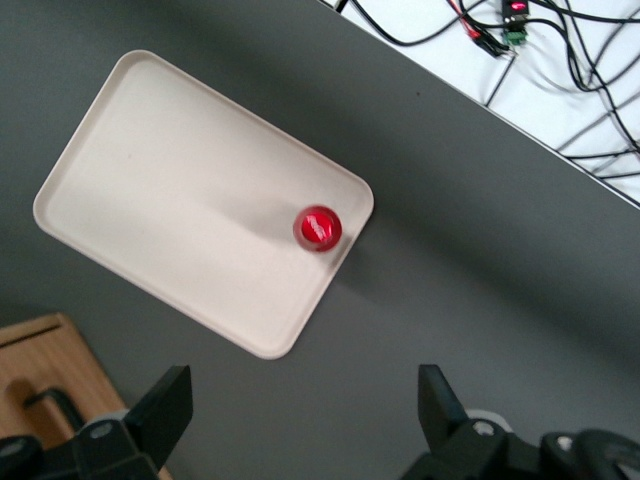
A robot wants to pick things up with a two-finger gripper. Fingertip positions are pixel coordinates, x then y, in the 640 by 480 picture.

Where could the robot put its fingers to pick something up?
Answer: [[297, 202], [338, 256]]

